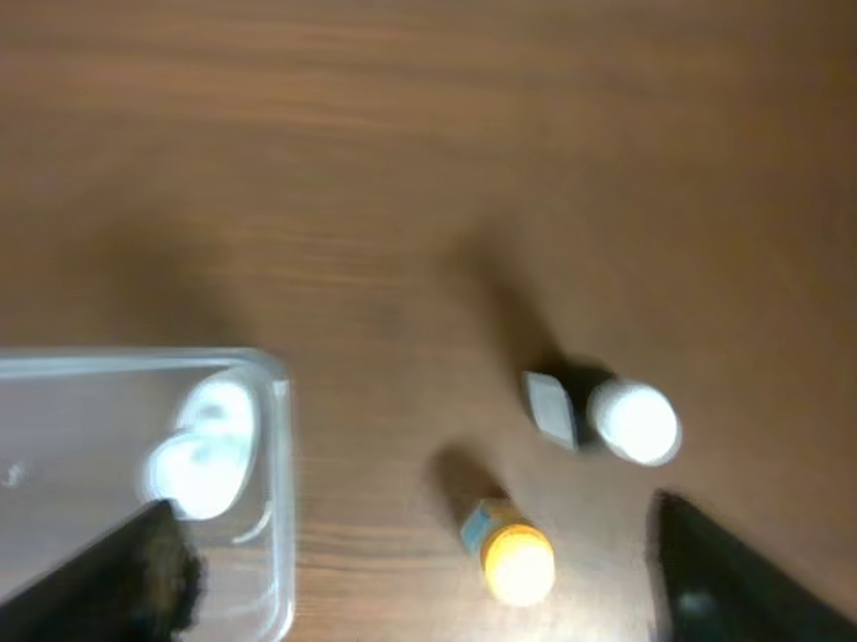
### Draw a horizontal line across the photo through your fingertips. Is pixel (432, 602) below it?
Yes.

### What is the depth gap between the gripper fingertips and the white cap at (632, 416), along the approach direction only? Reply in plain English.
The forward distance from the fingertips along the tool axis to the white cap at (632, 416) is 14.4 cm.

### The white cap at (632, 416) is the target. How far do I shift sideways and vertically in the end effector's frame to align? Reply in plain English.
The sideways and vertical offset from the gripper's axis to the white cap at (632, 416) is 10.4 cm to the right and 7.4 cm down.

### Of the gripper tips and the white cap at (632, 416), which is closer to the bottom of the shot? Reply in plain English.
The gripper tips are nearer the bottom of the shot than the white cap at (632, 416).

